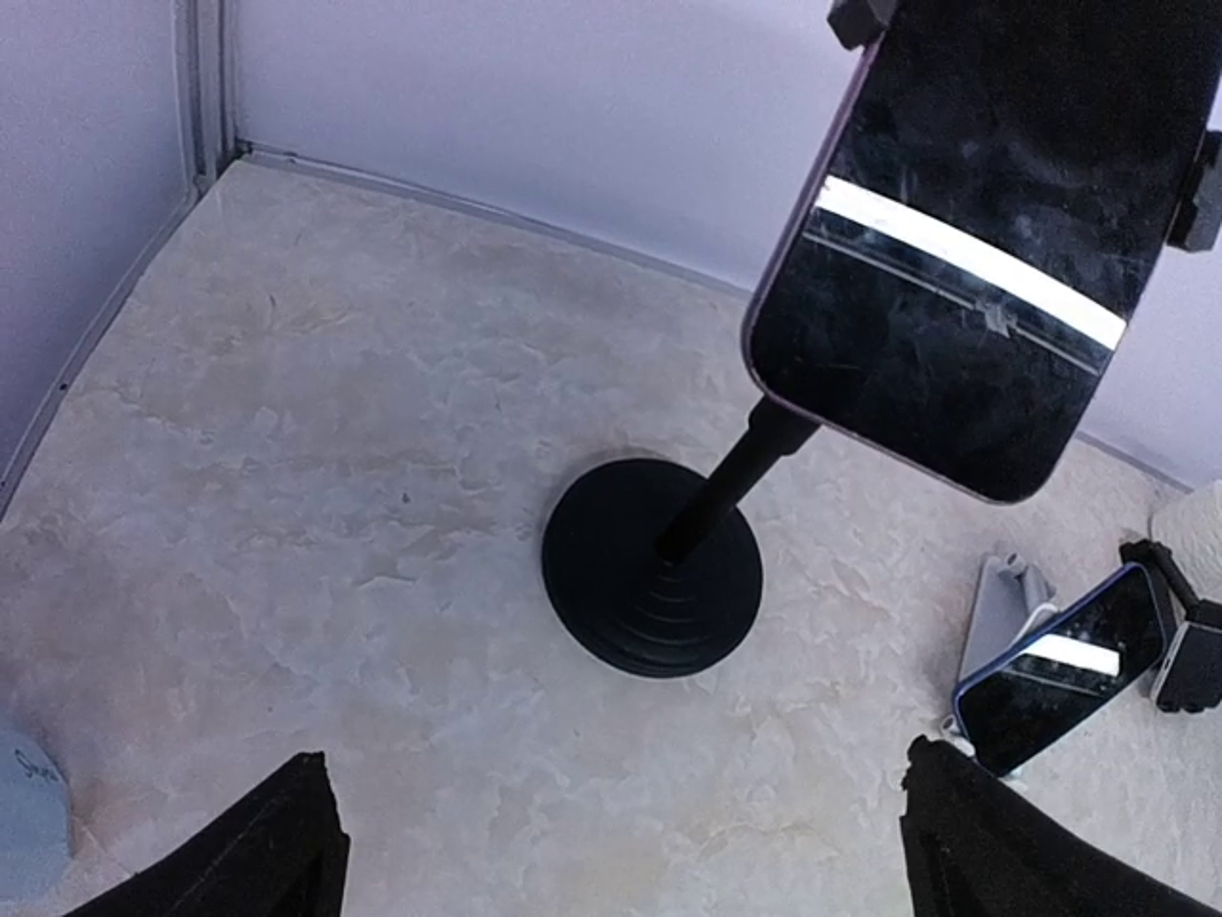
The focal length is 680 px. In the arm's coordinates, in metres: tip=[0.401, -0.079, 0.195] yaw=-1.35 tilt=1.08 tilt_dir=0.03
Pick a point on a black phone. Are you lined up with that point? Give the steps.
Black phone: at (957, 277)
Spot straight below the gripper: (469, 831)
Error right in the image ≈ 0.045 m
Error up in the image ≈ 0.072 m
Image right, in the arm's axes = (cos(yaw), sin(yaw)) = (cos(-1.35), sin(-1.35)) = (0.219, -0.976)
Image up, in the arm's axes = (-sin(yaw), cos(yaw)) = (0.976, 0.219)
Move = error right × image right + error up × image up = 0.045 × (0.219, -0.976) + 0.072 × (0.976, 0.219) = (0.080, -0.028) m
Target = tip + move = (0.401, -0.079) + (0.080, -0.028) = (0.481, -0.107) m
Length of the move = √(0.080² + (-0.028)²) = 0.085 m
Lined up (within 0.02 m)? 0.085 ≥ 0.02, so no
